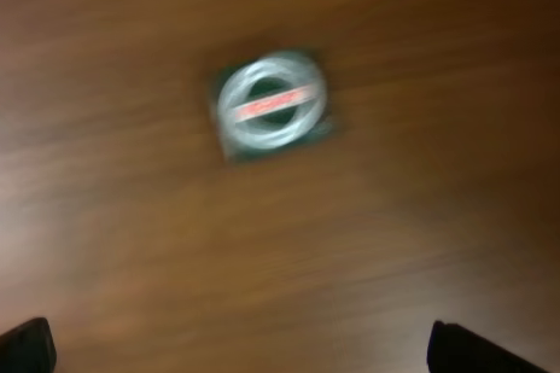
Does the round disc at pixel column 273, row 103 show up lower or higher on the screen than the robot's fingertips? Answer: Higher
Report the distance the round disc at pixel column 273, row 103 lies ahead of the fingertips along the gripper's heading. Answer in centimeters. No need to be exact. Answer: 19cm
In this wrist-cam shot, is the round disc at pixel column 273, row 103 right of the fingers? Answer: Yes
